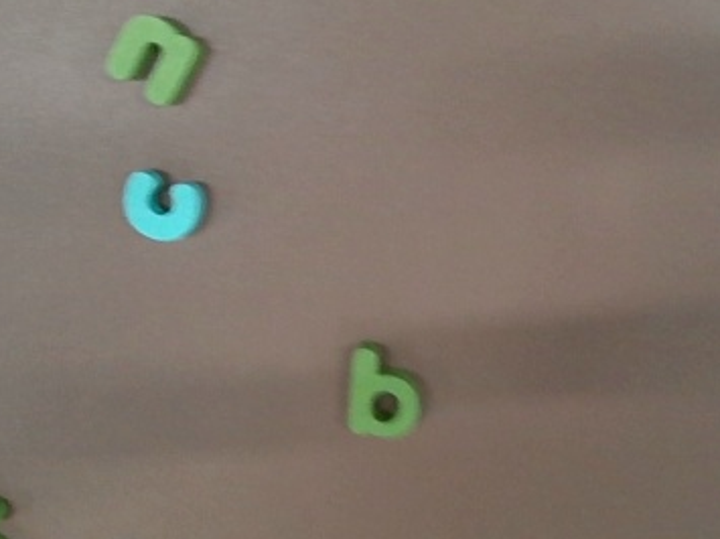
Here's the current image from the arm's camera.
For this image, determine the depth of the point at (x=629, y=294). Roughly is fine.
263 mm
Is the point at (x=656, y=513) in excess of 150 mm from the lens?
yes
How much distance lies between the point at (x=51, y=388) and the point at (x=656, y=513), point to point? Roughly is fine.
230 mm
Does the gap between the lens and the point at (x=372, y=181) exceed 120 mm?
yes
Depth to the point at (x=276, y=440), please. Roughly is fine.
294 mm
What is the depth value of the point at (x=323, y=227)? Roughly is fine.
271 mm
depth of the point at (x=585, y=270)
Roughly is fine.
263 mm
